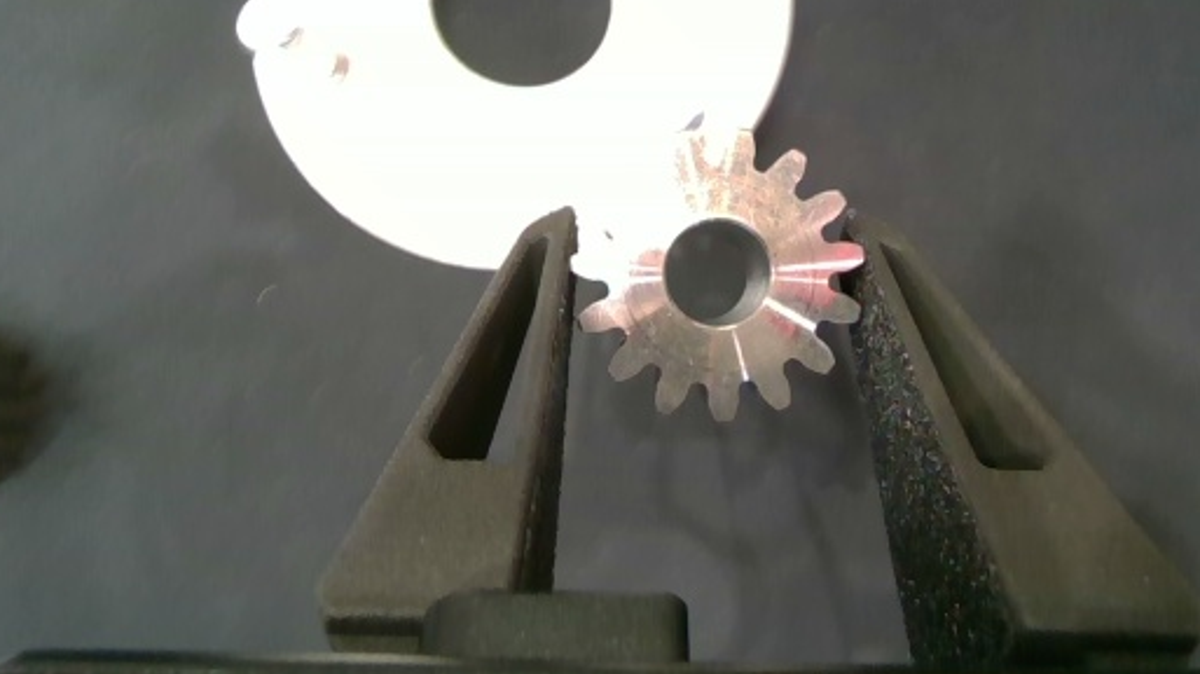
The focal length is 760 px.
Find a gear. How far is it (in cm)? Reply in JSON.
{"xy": [740, 237], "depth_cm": 11.0}
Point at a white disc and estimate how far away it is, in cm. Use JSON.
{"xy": [443, 153], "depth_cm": 19.2}
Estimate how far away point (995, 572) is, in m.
0.07
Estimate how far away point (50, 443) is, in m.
0.19
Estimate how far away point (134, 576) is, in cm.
18.6
